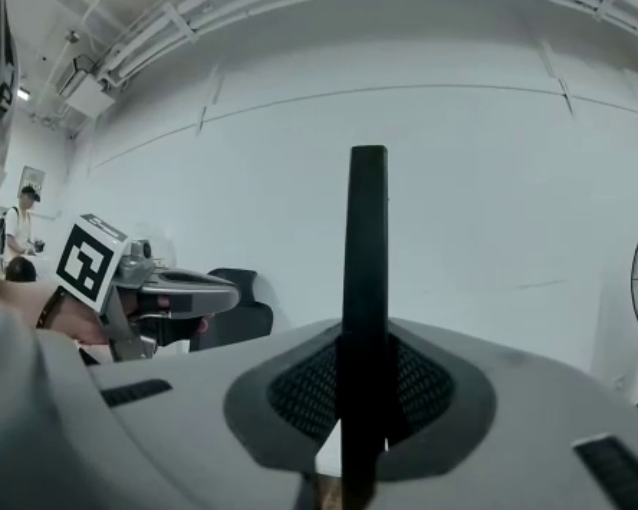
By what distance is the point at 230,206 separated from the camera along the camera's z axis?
127.7cm

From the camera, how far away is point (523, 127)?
0.690 meters

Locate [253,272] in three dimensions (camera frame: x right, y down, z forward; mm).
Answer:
(-335, 91, 1135)

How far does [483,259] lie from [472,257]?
56 mm

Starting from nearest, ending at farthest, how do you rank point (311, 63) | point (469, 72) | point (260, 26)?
point (469, 72) < point (311, 63) < point (260, 26)

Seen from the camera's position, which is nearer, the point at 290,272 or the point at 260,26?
the point at 290,272

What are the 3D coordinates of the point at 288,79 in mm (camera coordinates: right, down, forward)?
(-261, -1145, 1182)

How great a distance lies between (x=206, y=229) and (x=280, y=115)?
0.843 meters

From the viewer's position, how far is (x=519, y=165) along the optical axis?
0.720 metres

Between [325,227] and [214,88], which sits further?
[214,88]

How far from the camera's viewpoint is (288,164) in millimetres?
1149

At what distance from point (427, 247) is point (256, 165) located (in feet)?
3.450

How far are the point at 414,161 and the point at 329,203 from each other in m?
0.476

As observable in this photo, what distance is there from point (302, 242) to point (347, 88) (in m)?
0.937

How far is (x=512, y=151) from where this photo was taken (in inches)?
28.71

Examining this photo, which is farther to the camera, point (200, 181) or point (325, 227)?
point (200, 181)

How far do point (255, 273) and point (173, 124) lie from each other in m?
1.566

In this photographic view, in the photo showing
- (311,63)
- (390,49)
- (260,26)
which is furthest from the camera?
(260,26)

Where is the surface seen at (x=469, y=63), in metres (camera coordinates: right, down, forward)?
(0.864, -1.145, 0.785)

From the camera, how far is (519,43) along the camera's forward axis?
62.9 cm

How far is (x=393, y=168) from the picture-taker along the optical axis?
0.956 m

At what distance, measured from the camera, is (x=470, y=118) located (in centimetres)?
80.2

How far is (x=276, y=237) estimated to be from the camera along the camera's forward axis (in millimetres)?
1161
